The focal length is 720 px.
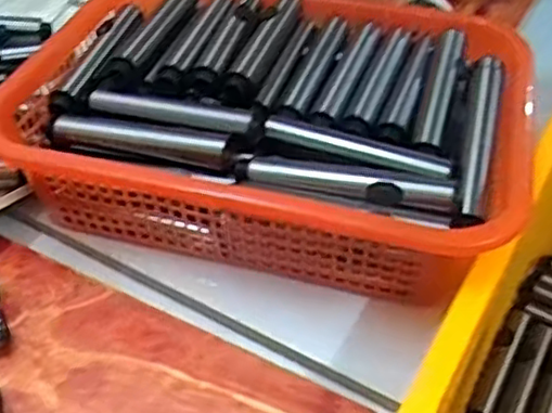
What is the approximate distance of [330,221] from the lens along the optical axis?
1.518ft

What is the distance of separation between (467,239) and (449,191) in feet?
0.139

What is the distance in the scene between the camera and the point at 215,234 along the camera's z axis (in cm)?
51.2

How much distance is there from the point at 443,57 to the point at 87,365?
37.6cm

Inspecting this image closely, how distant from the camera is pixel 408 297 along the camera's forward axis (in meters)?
0.508

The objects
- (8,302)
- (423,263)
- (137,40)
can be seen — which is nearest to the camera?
(423,263)

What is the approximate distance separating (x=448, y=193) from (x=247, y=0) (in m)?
0.298

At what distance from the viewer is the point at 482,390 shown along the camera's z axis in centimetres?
70.9

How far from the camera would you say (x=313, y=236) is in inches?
19.03

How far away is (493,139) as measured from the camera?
527mm

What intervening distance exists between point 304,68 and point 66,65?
20.2cm

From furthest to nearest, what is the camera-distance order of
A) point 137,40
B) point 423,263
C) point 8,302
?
point 137,40
point 8,302
point 423,263

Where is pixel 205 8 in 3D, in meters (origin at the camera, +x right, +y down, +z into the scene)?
(-0.066, -0.185, 0.667)

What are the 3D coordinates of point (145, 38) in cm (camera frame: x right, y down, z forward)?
(-11.3, -14.7, 62.2)

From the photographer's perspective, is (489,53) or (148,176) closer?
(148,176)

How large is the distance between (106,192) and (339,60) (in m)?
0.244

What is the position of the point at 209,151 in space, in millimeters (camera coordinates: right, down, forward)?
(-48, -40, 517)

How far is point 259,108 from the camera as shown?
0.557 meters

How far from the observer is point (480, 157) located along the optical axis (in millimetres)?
519

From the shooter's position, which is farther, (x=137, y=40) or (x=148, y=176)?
(x=137, y=40)

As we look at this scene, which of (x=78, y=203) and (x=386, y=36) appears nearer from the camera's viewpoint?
(x=78, y=203)

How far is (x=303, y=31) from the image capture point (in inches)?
25.89

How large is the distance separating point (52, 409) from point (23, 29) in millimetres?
433
